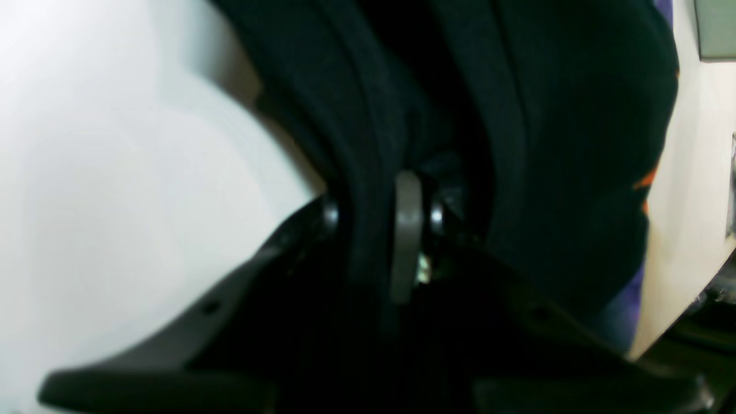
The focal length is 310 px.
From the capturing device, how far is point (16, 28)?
87mm
